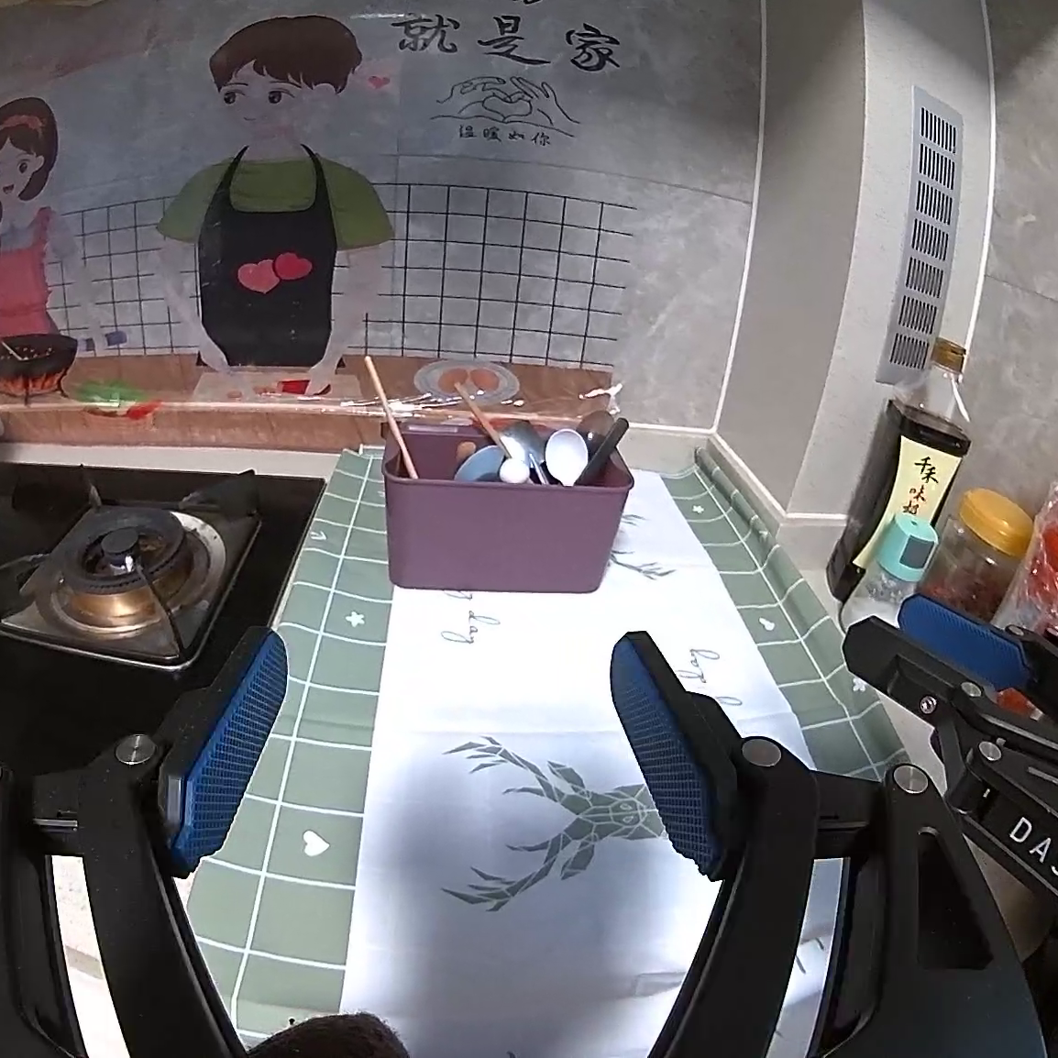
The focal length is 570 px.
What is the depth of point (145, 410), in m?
0.640
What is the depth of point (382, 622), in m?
0.422
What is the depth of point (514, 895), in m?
0.236
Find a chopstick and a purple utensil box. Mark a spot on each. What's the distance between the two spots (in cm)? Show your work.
Chopstick: pixel (405, 443), depth ≈ 47.0 cm
Purple utensil box: pixel (533, 538), depth ≈ 42.9 cm
Gap across the image ≈ 12.6 cm
Depth gap = 47.0 - 42.9 = 4.1 cm
Distance = sqrt(gap across the image^2 + depth gap^2) = sqrt(12.6^2 + 4.1^2) = 13.3 cm
